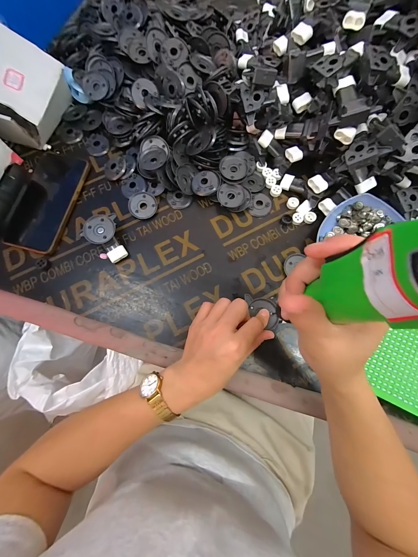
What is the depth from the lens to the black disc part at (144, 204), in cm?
35.2
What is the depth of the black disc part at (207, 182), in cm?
34.8
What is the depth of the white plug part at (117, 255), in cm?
32.9
